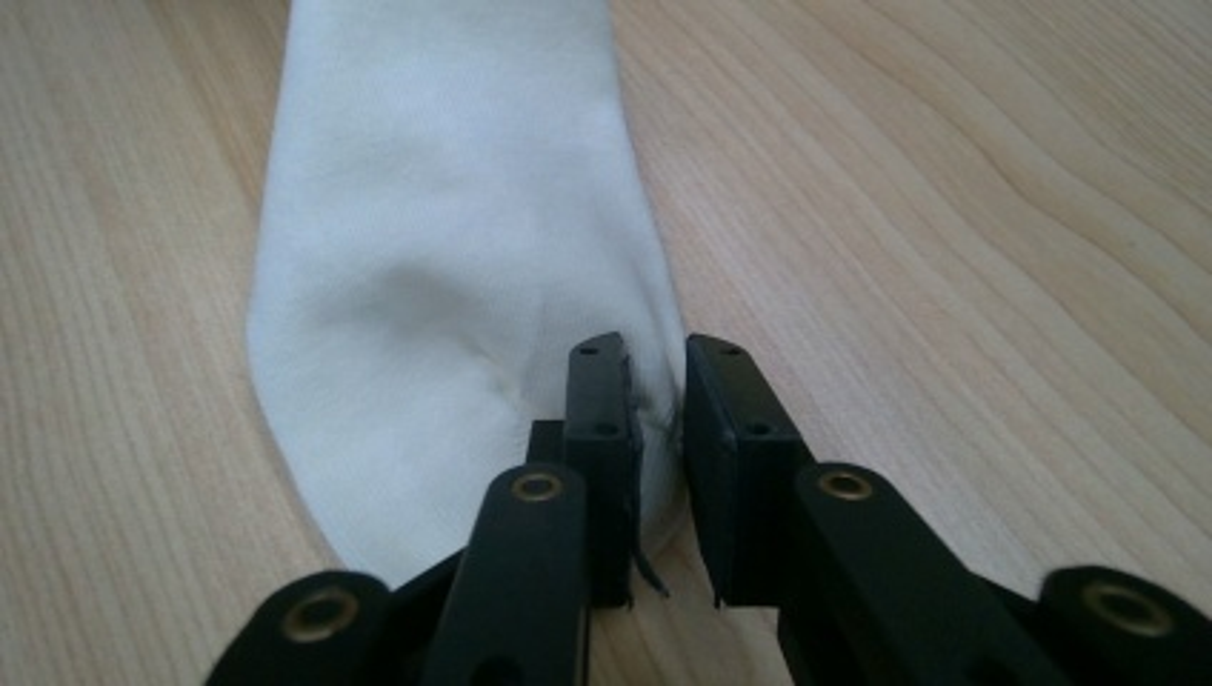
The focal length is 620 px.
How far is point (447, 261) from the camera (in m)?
0.10
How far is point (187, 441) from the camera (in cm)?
10.9
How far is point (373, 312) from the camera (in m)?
0.09
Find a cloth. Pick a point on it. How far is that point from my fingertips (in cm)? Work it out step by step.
Where the fingertips would meet: at (654, 378), depth ≈ 11.2 cm
Cloth: at (461, 250), depth ≈ 9.6 cm
Forward = object depth − fingertip depth = 9.6 − 11.2 = -1.6 cm
Right of the fingertips ≈ -3.1 cm
Down from the fingertips ≈ -2.1 cm
Distance = √(forward² + right² + down²) = √((-1.6)² + (-3.1)² + (-2.1)²) = 4.1 cm
